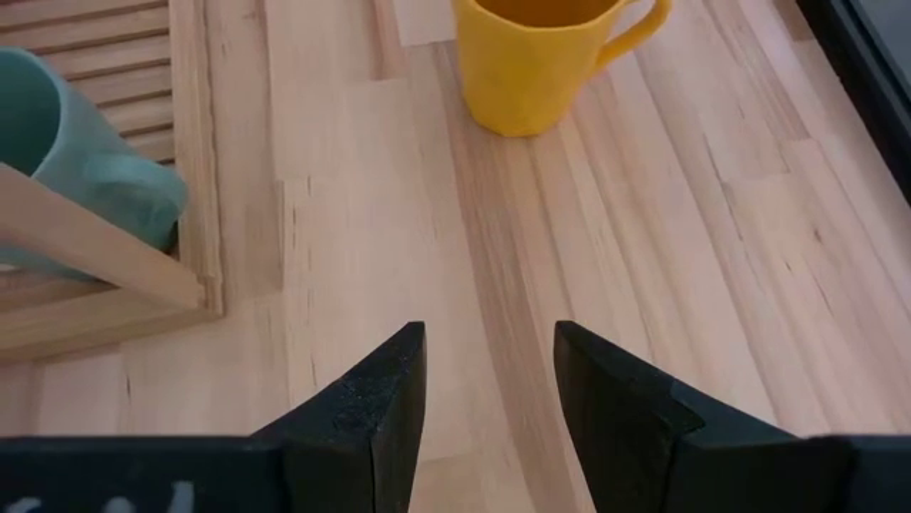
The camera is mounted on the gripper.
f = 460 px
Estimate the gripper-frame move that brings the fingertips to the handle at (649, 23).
9.9 cm right / 8.9 cm up / 18.9 cm forward

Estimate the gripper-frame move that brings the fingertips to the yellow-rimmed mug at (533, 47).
2.8 cm right / 7.3 cm up / 14.4 cm forward

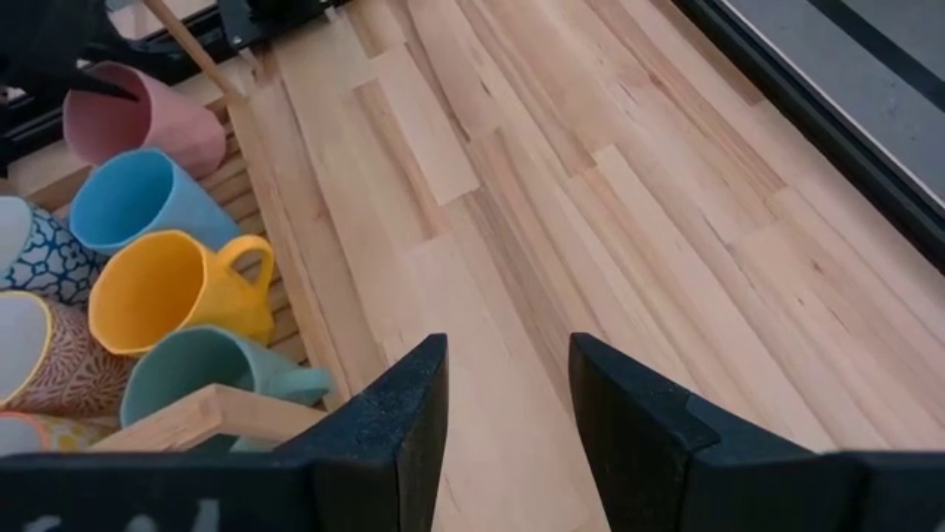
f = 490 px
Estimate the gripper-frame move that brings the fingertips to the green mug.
18.5 cm left / 10.7 cm down / 17.5 cm forward

